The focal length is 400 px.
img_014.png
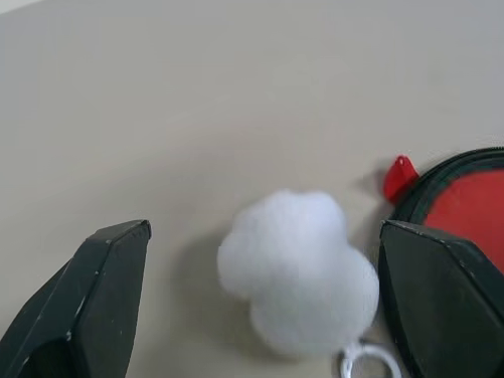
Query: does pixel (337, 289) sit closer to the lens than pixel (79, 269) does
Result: no
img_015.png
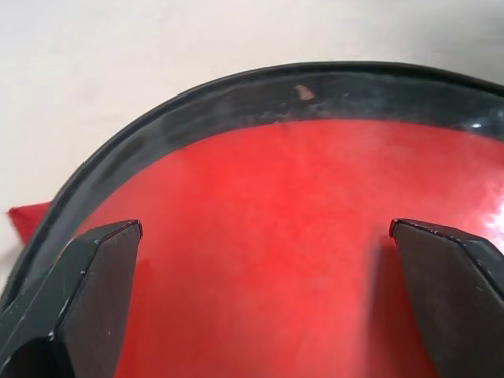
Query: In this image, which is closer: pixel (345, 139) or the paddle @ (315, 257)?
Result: the paddle @ (315, 257)
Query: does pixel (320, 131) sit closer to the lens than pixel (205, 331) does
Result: no
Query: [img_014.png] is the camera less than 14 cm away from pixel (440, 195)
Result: no
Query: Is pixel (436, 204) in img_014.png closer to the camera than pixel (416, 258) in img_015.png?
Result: no
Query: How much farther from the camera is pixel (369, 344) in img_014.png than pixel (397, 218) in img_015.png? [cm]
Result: 2.8 cm
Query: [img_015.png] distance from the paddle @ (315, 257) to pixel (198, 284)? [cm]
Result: 3.3 cm
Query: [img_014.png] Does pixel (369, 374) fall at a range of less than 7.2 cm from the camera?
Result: no
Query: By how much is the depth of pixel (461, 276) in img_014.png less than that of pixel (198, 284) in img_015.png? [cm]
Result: 3.7 cm
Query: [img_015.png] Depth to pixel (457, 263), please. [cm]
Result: 7.6 cm
